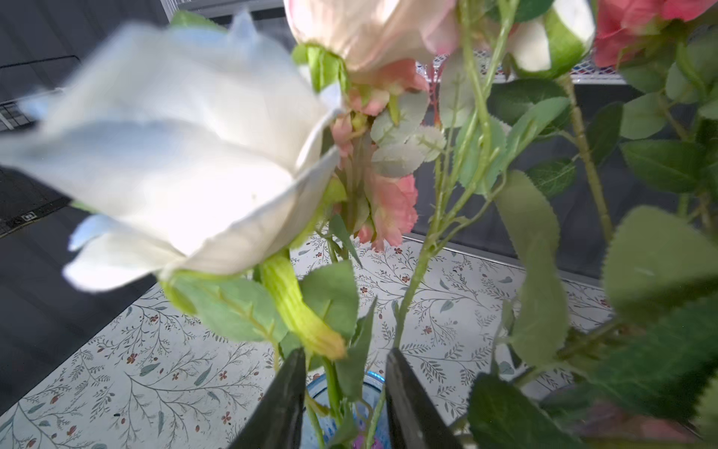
does point <257, 362> sit closer to the lens than point <365, 292> does
yes
Tell me how far into the scene point <301, 25> sits, measured from the camera.
~89 millimeters
What distance is point <215, 384> from the camera at?
~419 millimeters
Need depth of point <420, 76> from the camera.
~138 millimeters
Compare point <64, 402> with point <354, 123>: which one is closer to the camera?
point <354, 123>
Straight-line distance, point <420, 76> to point <354, 123>?
~44 millimeters
Estimate the real-world distance between point <301, 25> and point <215, 384>.
~503 millimeters
What's the distance between point <365, 292> and point <257, 362>?
~229 millimeters
